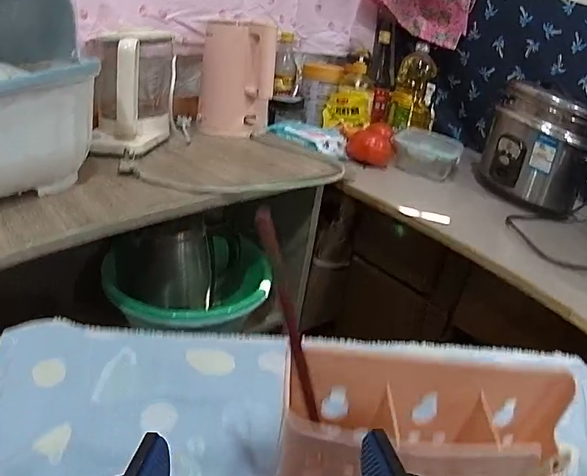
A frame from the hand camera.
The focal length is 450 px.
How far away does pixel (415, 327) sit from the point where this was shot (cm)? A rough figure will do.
94
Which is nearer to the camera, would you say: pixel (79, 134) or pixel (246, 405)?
pixel (246, 405)
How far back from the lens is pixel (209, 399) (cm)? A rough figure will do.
35
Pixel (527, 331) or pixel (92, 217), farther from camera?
pixel (527, 331)
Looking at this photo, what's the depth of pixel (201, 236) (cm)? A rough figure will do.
82
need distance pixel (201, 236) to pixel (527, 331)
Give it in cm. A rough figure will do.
60
